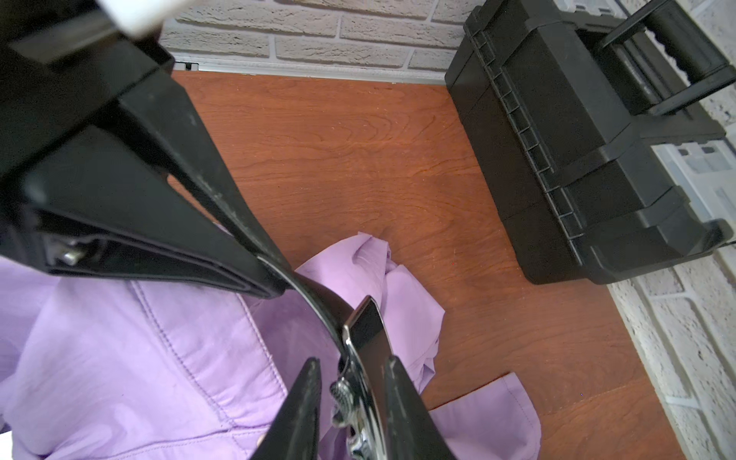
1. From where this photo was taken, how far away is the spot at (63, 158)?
64mm
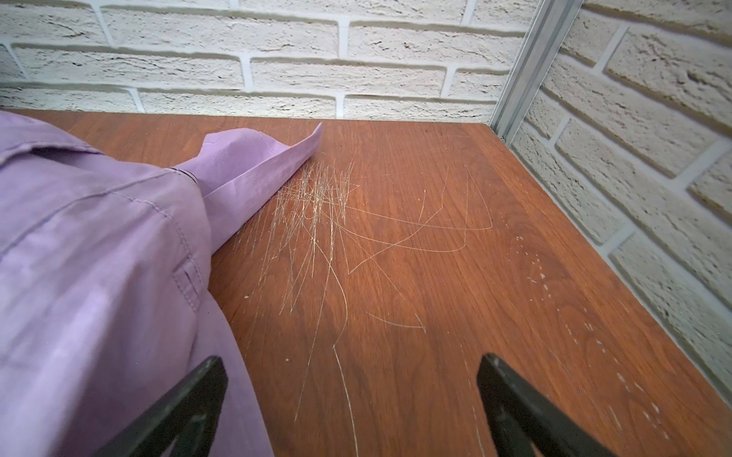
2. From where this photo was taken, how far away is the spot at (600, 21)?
285mm
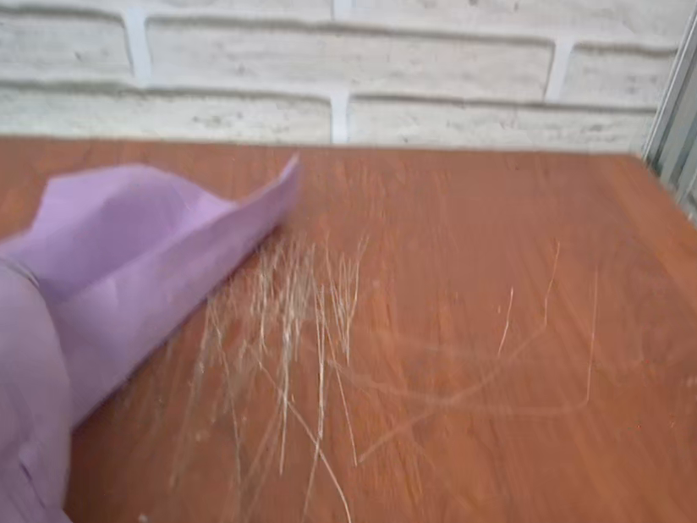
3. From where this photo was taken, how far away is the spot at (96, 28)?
424mm
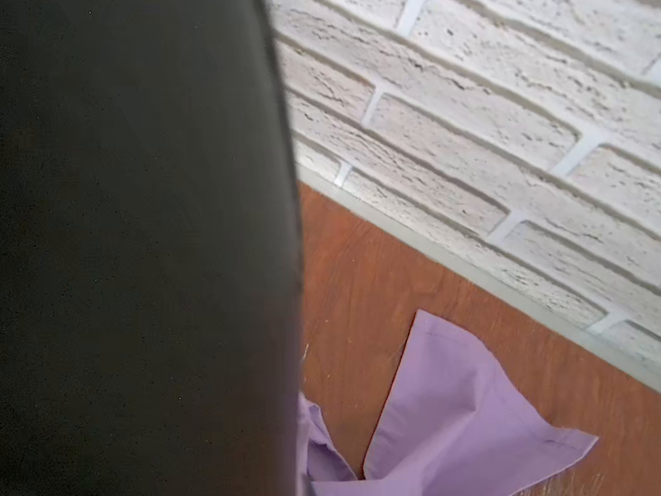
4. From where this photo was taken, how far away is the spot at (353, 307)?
423mm
